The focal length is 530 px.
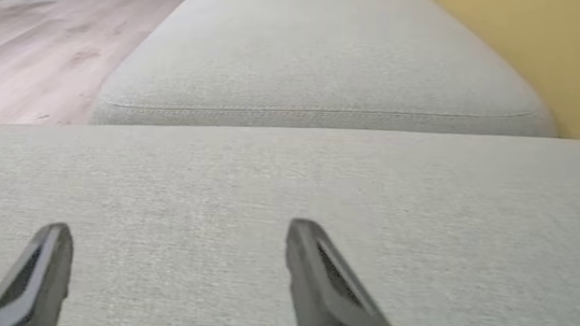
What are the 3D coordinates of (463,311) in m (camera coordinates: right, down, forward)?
(0.077, 0.068, 0.260)

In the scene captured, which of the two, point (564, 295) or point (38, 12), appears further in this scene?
point (38, 12)

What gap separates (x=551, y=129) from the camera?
66.8 centimetres

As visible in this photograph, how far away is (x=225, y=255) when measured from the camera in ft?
0.906

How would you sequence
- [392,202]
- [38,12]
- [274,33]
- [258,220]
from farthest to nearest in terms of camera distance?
[38,12], [274,33], [392,202], [258,220]

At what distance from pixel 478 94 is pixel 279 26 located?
31.3cm

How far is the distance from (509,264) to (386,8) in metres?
0.764

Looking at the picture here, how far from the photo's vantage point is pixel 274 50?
0.726 m

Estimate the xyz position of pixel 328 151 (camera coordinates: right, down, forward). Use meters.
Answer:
(0.028, -0.009, 0.418)

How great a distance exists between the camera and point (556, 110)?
717mm

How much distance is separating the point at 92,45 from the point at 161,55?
1635 millimetres

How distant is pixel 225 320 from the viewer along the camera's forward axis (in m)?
0.235

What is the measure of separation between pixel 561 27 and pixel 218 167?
21.66 inches

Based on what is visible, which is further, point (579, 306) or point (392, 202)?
point (392, 202)

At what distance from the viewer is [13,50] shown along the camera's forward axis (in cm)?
211.3

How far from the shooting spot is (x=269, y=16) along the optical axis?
0.894 m

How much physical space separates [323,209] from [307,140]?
128mm

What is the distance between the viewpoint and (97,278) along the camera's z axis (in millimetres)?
251

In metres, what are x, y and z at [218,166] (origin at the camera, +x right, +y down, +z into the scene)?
(-0.050, 0.002, 0.375)

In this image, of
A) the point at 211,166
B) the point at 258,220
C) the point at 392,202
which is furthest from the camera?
the point at 211,166

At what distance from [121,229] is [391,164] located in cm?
20.3

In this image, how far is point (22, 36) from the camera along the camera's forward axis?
2.325 metres

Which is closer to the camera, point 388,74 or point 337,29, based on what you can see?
point 388,74
